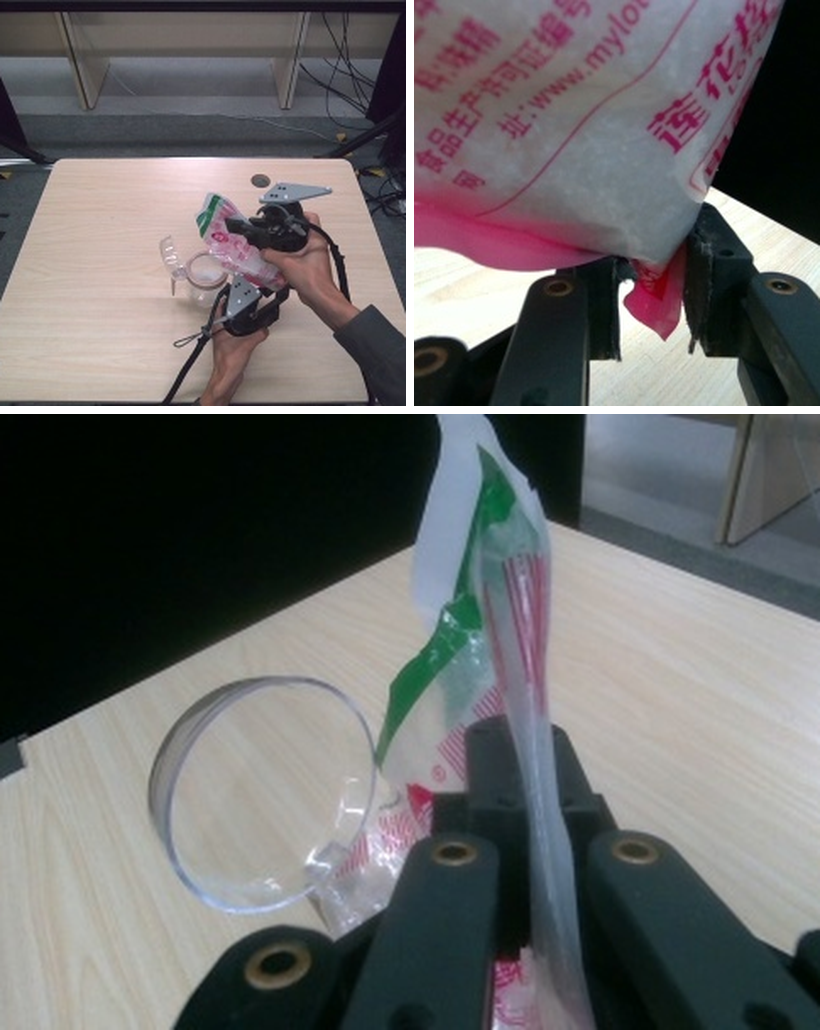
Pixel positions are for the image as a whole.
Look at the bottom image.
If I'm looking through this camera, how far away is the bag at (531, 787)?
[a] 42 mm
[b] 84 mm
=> [b] 84 mm
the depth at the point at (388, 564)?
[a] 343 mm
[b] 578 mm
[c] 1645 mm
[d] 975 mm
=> [b] 578 mm
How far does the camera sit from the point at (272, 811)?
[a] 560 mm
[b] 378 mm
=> [b] 378 mm
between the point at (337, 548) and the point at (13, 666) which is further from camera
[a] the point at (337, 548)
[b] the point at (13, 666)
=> [a] the point at (337, 548)
